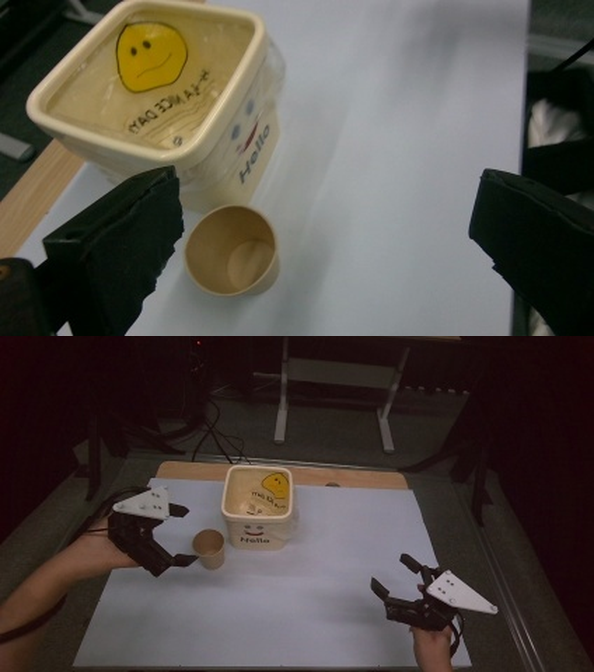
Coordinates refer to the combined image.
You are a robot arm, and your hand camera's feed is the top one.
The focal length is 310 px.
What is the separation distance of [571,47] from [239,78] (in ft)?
4.875

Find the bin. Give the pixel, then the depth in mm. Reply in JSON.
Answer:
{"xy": [255, 132], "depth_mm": 298}

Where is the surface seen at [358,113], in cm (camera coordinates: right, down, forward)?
(7.6, -6.8, 38.3)

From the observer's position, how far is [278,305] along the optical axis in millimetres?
288

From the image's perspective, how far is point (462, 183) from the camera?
1.070 feet

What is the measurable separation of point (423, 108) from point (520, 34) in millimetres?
191

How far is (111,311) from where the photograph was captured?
6.2 centimetres

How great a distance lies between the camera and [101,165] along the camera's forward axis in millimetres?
259

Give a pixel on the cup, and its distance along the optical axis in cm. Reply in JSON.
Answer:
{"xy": [231, 253], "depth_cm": 31.4}

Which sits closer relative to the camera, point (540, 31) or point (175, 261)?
point (175, 261)

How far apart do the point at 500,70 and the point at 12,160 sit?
1741mm

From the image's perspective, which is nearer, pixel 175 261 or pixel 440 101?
pixel 175 261

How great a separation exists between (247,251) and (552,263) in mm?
277

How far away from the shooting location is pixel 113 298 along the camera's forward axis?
6.3 centimetres

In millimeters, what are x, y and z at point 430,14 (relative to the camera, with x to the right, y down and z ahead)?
(200, -231, 453)

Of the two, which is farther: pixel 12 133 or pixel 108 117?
pixel 12 133

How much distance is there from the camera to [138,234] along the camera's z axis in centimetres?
7.1

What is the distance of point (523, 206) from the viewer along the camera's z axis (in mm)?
73

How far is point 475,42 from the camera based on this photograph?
417mm
